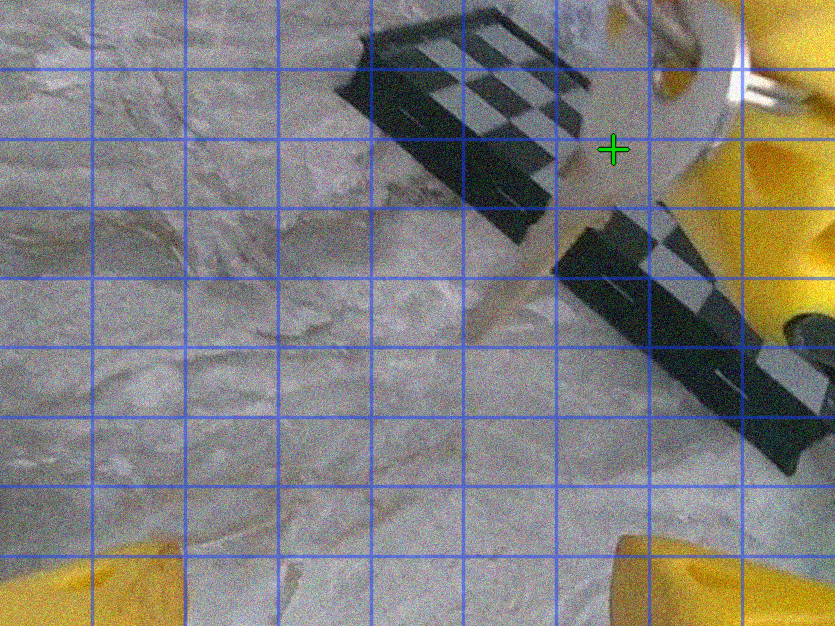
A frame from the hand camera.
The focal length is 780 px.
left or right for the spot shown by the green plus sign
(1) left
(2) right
(2) right
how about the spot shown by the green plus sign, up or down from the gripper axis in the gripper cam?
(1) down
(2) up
(2) up
